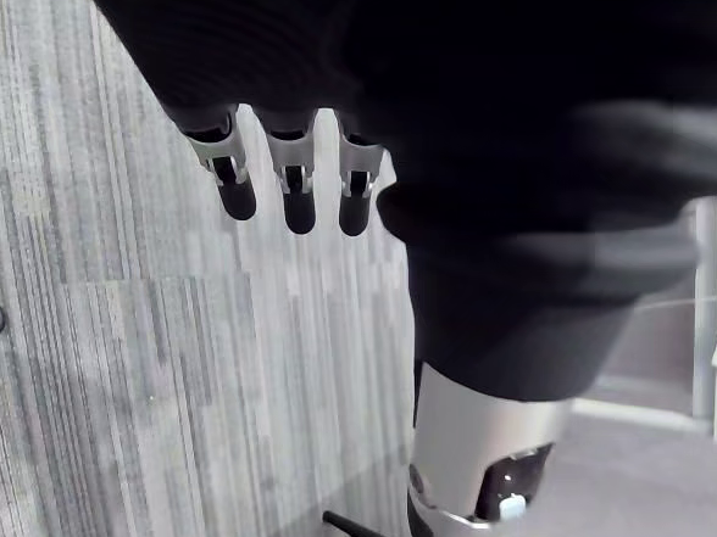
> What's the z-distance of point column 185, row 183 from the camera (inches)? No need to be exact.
26 inches
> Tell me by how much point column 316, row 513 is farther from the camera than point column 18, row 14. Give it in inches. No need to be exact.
14 inches
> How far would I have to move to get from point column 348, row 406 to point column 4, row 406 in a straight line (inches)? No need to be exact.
25 inches
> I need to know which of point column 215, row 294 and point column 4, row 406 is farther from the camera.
point column 215, row 294
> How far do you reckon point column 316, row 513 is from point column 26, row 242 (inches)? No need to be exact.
31 inches
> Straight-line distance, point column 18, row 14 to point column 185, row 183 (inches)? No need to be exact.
11 inches
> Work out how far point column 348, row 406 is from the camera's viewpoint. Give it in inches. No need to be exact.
37 inches
